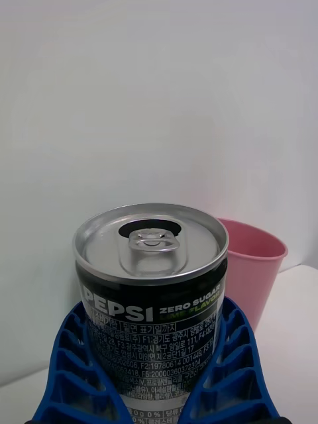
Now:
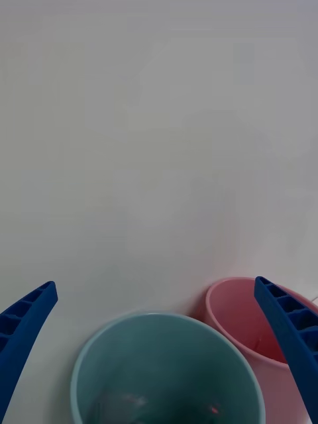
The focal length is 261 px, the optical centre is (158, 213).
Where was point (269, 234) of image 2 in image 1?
[244, 190]
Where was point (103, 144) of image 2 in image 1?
[120, 91]
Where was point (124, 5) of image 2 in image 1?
[137, 4]
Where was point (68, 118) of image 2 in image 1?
[100, 71]
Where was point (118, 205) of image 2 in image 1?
[128, 136]
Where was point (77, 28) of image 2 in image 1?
[109, 16]
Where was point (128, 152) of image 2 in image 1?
[136, 100]
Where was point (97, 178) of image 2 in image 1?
[115, 114]
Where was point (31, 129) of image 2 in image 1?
[79, 75]
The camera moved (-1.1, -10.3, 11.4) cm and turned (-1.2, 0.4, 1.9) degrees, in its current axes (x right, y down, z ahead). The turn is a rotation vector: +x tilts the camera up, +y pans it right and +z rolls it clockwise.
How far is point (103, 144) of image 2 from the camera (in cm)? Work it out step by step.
In image 1: (120, 91)
Lens distortion: small
Without the rotation = (120, 91) rotated by (1.2, -0.4, -1.9) degrees = (114, 86)
Shift in y = 86 − 144 = -58 px
Pixels from centre = 86 − 213 = -127 px
Depth = (focal length × move down − pixels from centre × move ahead) / shift = (261 × (-10.3) − (-127) × 11.4) / (-58) = (-2688.3 − (-1447.8)) / (-58) = -1240.5 / (-58) = 21.4 cm
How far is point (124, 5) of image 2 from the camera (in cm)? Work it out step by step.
In image 1: (137, 4)
Lens distortion: small
Without the rotation = (137, 4) rotated by (1.2, -0.4, -1.9) degrees = (128, -4)
Shift in y = -4 − 5 = -9 px, too small to triangulate
Depth by eye ≈ 18.7 cm
